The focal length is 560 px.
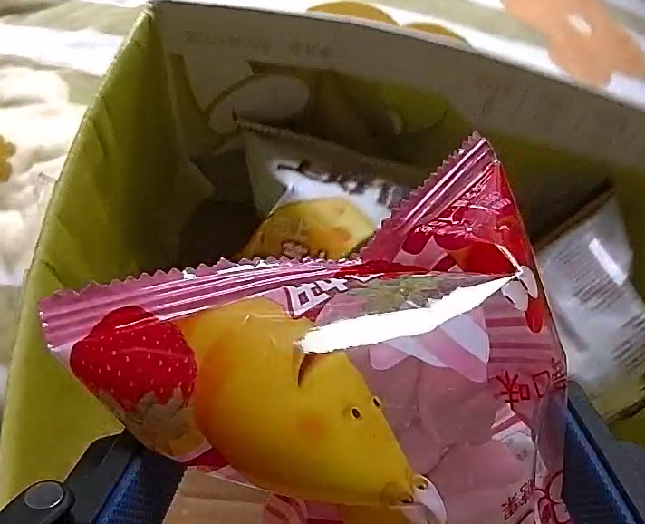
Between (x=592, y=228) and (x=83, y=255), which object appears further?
(x=592, y=228)

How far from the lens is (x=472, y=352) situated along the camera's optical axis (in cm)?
9.9

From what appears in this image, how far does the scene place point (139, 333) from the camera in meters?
0.090

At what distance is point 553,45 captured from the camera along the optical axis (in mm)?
793

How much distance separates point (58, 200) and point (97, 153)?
30 mm

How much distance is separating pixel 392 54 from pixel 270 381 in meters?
0.191

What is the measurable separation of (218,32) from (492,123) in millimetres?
139

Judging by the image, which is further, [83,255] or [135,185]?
[135,185]

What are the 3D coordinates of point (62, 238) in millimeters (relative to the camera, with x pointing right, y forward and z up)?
(-82, 163, 7)

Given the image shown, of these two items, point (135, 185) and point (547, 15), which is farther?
point (547, 15)

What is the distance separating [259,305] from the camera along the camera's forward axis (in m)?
0.096

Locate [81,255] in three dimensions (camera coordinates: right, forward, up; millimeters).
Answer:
(-82, 177, 2)

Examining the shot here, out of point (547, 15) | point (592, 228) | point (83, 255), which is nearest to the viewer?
point (83, 255)

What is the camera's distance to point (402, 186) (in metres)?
0.250

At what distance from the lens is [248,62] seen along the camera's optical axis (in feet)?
0.778

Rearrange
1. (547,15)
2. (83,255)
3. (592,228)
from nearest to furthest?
(83,255), (592,228), (547,15)

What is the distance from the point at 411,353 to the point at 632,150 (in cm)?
24.5

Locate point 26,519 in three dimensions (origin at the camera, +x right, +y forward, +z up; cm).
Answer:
(-4.6, 7.0, -3.9)

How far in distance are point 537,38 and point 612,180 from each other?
2.033 ft

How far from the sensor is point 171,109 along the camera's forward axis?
9.98 inches

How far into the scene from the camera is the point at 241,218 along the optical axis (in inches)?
11.87

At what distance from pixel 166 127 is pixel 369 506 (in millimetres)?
213

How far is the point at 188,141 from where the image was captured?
273 millimetres
